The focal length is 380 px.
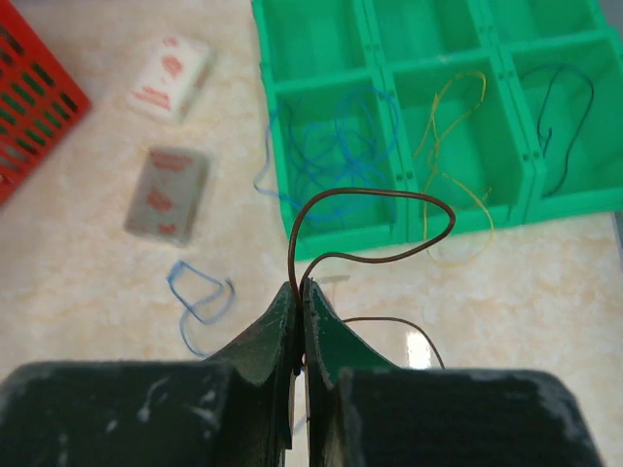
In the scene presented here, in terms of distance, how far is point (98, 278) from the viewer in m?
0.44

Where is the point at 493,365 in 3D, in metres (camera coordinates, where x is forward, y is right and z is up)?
(0.389, 0.187, -0.132)

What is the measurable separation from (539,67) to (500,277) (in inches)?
9.17

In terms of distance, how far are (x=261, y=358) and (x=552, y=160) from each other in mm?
477

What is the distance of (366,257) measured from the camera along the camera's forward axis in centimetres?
42.6

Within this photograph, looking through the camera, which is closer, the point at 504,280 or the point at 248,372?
the point at 248,372

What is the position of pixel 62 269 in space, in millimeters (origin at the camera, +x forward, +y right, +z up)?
(448, -295, -38)

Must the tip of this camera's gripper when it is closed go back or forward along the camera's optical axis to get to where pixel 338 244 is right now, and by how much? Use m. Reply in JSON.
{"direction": "forward", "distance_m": 0.244}

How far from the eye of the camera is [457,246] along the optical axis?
1.386ft

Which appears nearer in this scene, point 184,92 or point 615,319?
point 615,319

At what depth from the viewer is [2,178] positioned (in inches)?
17.51

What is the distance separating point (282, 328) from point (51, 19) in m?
0.67

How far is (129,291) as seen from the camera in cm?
43.5

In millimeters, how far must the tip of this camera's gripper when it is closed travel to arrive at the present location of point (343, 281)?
277

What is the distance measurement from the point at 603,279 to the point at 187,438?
49.3 cm

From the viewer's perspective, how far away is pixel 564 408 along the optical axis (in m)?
0.03

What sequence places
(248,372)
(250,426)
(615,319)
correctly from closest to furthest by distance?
(250,426) < (248,372) < (615,319)

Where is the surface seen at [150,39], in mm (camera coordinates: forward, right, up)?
(524, -223, 274)

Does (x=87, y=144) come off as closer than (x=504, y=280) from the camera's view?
No

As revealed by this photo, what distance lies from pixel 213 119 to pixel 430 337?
1.205 feet

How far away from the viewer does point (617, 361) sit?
1.253 ft

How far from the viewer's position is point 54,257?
452 mm

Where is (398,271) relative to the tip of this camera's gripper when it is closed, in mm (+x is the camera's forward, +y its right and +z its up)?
(271, 100, -18)

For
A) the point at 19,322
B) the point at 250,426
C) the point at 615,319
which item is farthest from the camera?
the point at 19,322

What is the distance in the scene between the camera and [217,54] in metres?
0.51

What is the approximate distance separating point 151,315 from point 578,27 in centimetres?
57.4

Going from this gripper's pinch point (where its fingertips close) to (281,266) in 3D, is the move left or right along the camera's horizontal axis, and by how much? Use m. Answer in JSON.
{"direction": "left", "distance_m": 0.030}
